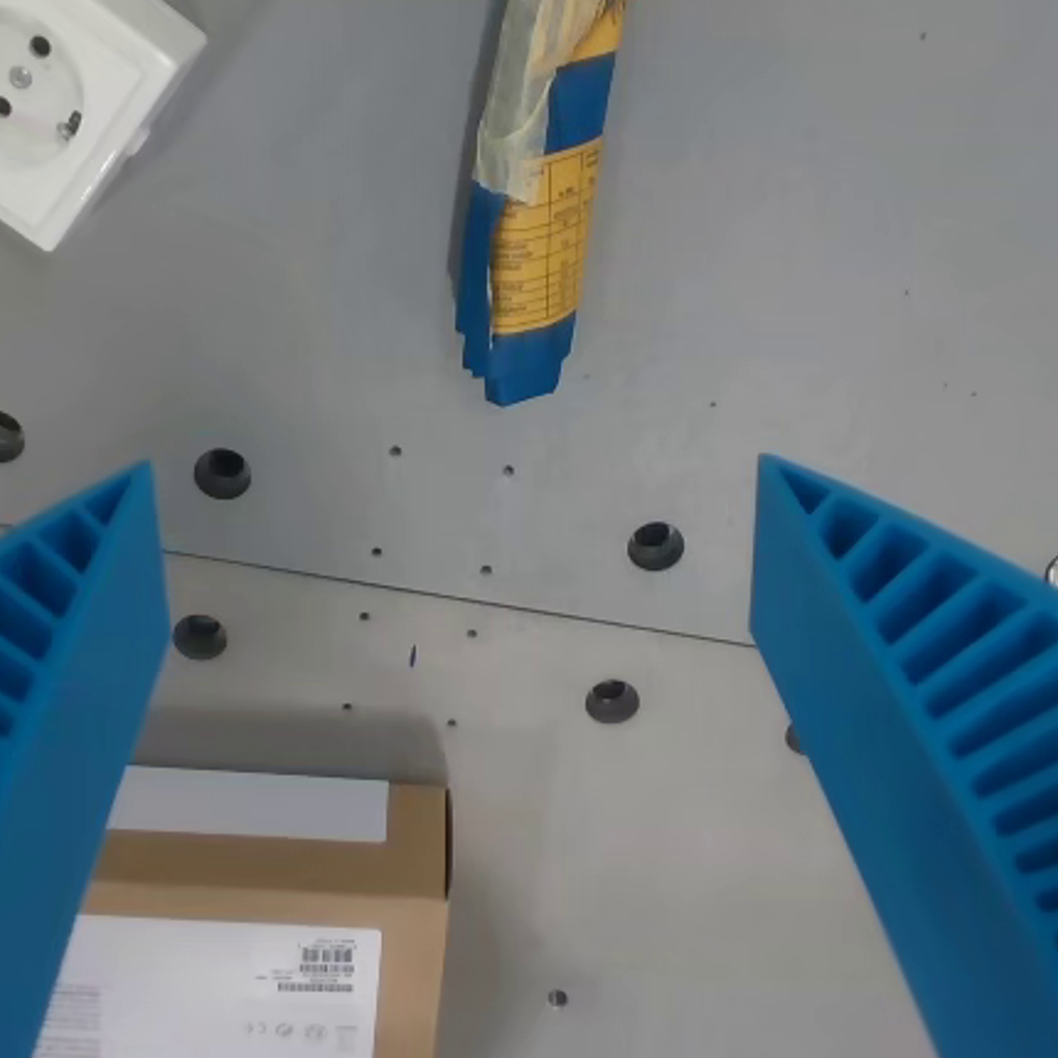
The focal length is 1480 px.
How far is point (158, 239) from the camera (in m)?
0.436
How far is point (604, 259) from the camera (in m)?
0.439
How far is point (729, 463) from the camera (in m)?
0.468
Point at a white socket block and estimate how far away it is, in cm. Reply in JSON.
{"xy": [23, 65], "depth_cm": 38.2}
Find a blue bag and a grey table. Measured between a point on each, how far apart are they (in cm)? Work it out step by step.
Blue bag: pixel (547, 156), depth ~ 39.3 cm
Grey table: pixel (889, 180), depth ~ 43.0 cm
Difference in the image plane ~ 10.0 cm
Depth difference = 43.0 - 39.3 = 3.7 cm
Distance = sqrt(difference in the image plane**2 + depth difference**2) = sqrt(10.0**2 + 3.7**2) = 10.7 cm
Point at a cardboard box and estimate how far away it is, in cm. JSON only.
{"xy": [274, 918], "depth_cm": 46.4}
